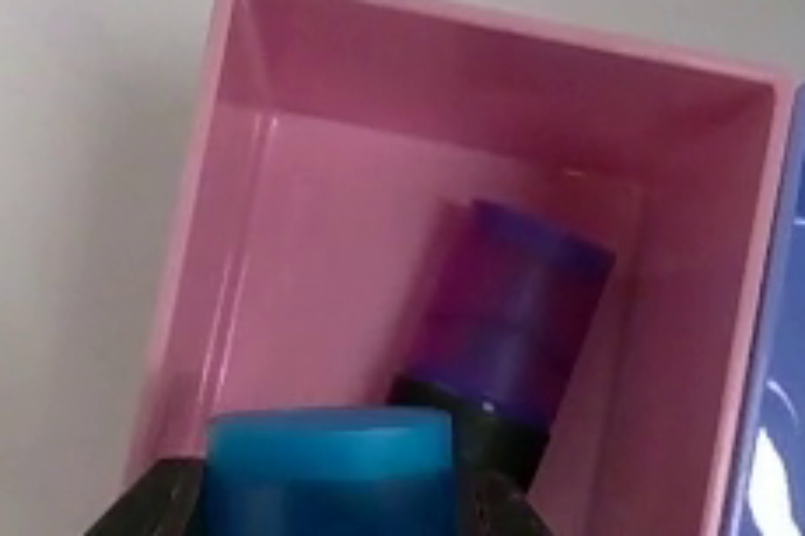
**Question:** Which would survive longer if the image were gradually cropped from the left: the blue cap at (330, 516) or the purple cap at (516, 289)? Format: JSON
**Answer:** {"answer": "the purple cap"}

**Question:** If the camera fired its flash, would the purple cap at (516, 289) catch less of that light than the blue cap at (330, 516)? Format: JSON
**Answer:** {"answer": "yes"}

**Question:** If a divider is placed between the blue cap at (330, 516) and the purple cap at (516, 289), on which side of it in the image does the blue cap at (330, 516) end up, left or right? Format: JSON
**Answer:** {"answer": "left"}

